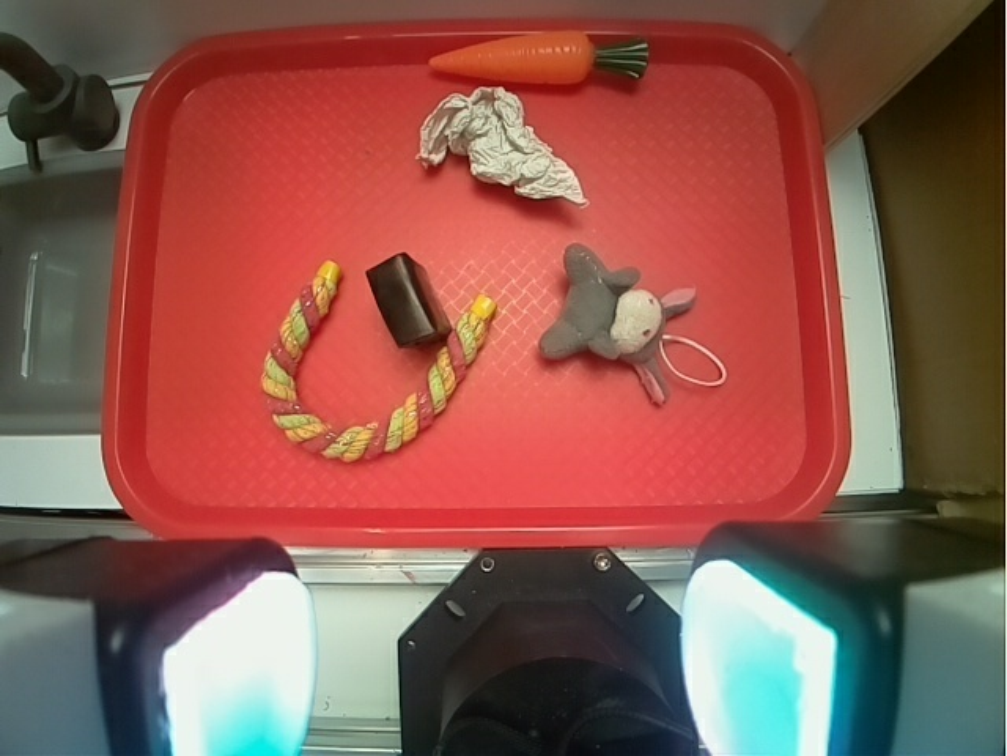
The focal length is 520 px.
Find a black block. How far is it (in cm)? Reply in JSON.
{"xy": [406, 300], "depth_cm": 26.5}
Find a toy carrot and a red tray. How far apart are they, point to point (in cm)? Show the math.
Toy carrot: at (537, 60), depth ≈ 30.1 cm
Red tray: at (236, 142), depth ≈ 31.4 cm
Difference across the image ≈ 19.1 cm
Depth difference = 31.4 - 30.1 = 1.3 cm
Total distance = √(difference across the image² + depth difference²) = √(19.1² + 1.3²) = 19.1 cm
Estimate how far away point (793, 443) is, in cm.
29.3
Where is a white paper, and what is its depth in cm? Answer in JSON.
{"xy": [497, 142], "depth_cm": 29.4}
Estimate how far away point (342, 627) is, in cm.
29.5
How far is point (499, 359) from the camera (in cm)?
29.9
